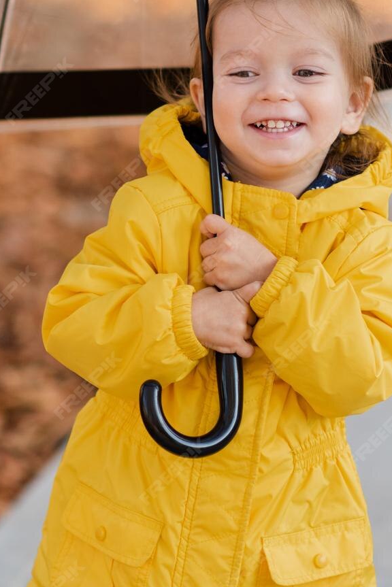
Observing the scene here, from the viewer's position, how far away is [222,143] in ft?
8.62

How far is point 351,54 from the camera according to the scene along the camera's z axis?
266cm

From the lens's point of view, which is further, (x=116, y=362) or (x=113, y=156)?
(x=113, y=156)

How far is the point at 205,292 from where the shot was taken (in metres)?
2.53

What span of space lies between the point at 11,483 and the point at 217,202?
8.89ft

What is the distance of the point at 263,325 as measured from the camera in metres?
2.48

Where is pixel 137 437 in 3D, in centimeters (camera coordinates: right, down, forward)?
(-10, 25, 262)

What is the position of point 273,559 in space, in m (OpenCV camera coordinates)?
(0.13, 0.46, 2.53)

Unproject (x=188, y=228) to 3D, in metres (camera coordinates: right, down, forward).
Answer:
(-0.01, -0.11, 2.60)

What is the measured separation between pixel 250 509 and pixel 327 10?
2.89ft

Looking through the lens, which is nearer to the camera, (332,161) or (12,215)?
(332,161)

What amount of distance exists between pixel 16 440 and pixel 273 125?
3.03 meters

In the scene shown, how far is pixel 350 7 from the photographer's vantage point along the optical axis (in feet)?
8.82

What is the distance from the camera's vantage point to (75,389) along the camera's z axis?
570cm

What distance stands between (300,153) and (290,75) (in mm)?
133

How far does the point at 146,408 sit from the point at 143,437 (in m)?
0.15

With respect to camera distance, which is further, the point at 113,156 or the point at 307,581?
the point at 113,156

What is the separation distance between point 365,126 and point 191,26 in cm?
64

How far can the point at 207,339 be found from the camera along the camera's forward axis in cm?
248

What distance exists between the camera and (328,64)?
8.49 ft

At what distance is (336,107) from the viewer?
260 cm
